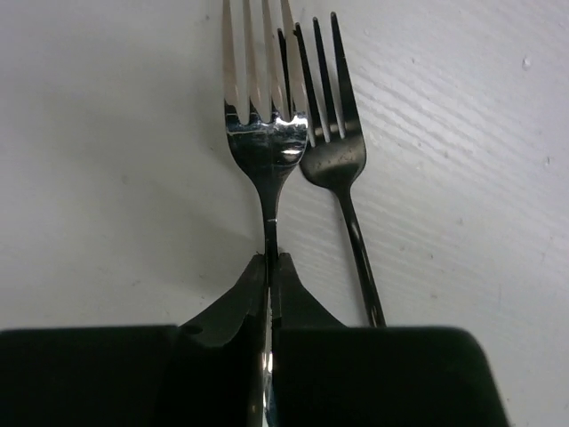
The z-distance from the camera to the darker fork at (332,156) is 0.137 m.
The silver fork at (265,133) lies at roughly 0.124 m from the camera.
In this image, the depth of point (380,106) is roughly 0.135 m.
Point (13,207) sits 0.141 m from the camera.
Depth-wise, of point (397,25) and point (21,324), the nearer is point (397,25).
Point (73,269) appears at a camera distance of 0.149 m.
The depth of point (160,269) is 0.150 m.
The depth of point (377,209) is 0.146 m.
